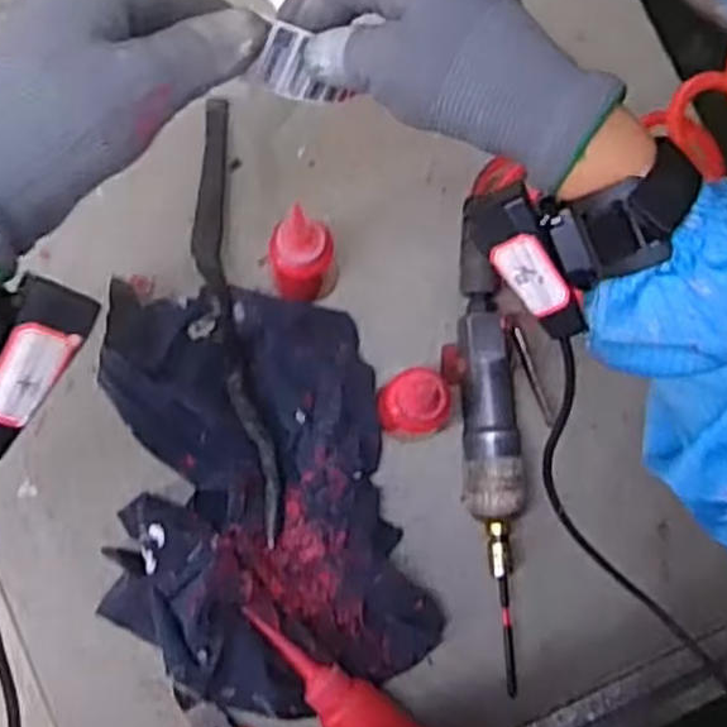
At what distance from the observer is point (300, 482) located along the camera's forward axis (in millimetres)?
625

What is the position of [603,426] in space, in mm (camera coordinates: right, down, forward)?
(174, 46, 657)

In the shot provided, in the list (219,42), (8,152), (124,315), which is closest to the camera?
(8,152)

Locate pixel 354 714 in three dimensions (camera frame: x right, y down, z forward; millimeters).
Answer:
(-6, 227, 596)

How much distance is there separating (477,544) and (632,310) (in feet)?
1.038

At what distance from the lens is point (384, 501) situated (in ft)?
2.136

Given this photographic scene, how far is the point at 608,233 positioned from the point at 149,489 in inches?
15.51

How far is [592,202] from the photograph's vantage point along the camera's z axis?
1.180 feet

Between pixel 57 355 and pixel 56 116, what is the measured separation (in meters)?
0.089

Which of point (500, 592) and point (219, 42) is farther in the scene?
point (500, 592)

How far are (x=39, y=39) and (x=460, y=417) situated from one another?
15.95 inches

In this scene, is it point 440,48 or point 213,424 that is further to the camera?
point 213,424

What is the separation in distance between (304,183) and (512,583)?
0.325m

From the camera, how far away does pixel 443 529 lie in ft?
2.117

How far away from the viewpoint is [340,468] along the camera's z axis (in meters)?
0.611

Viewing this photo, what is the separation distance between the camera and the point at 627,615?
63.4 cm

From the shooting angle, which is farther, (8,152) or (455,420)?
(455,420)

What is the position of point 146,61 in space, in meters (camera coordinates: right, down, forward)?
(-0.076, -0.105, 0.315)

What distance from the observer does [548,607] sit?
641mm

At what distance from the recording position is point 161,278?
659 mm

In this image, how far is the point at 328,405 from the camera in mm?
619

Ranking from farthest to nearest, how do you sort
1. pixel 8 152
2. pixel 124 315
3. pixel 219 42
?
1. pixel 124 315
2. pixel 219 42
3. pixel 8 152
